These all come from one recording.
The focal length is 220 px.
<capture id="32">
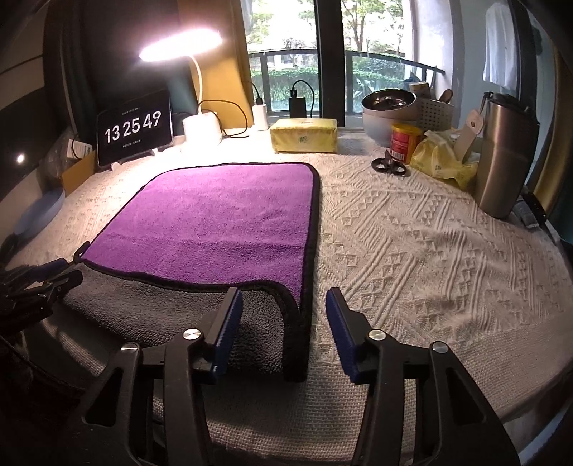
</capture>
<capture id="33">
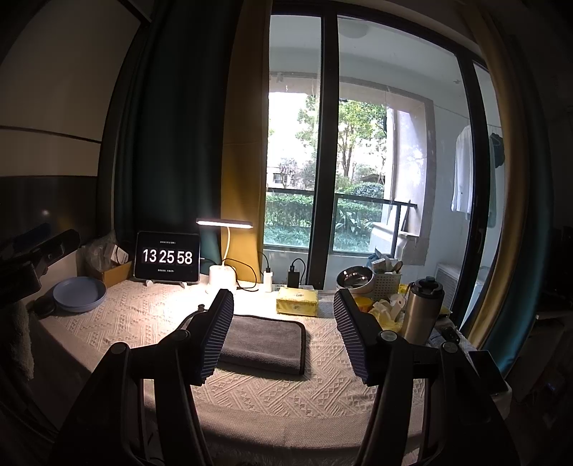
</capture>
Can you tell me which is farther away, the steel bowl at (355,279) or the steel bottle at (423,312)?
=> Farther: the steel bowl
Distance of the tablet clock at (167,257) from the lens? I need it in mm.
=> It's about 714 millimetres away.
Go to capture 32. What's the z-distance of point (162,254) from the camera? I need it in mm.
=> Approximately 201 millimetres.
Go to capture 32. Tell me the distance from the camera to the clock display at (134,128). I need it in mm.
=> About 458 millimetres from the camera.
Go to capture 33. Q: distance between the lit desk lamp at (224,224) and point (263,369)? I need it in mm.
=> 379 millimetres
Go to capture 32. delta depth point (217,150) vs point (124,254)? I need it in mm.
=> Something like 235 millimetres.
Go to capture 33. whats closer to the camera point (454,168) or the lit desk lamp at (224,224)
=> That's the lit desk lamp at (224,224).
